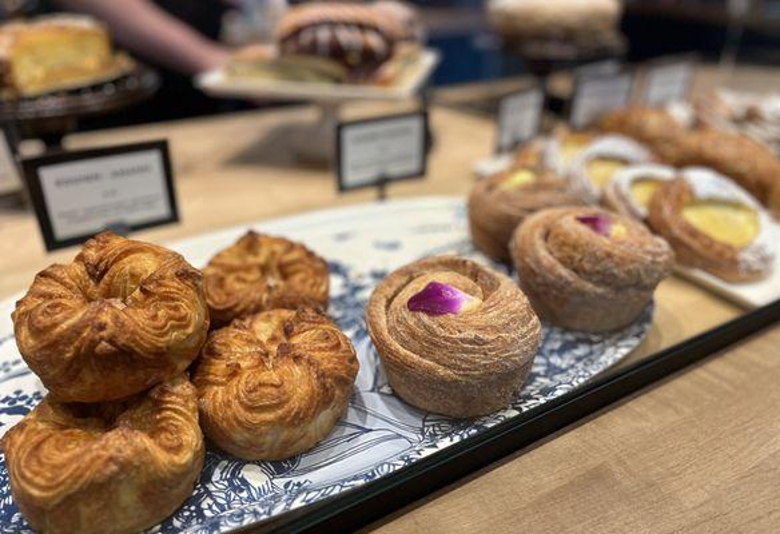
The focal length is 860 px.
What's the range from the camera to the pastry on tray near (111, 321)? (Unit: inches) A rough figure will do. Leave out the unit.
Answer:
17
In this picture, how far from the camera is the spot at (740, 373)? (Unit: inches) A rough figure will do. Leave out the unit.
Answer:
22
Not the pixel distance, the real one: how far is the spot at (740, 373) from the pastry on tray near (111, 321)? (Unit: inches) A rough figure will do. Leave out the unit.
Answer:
16
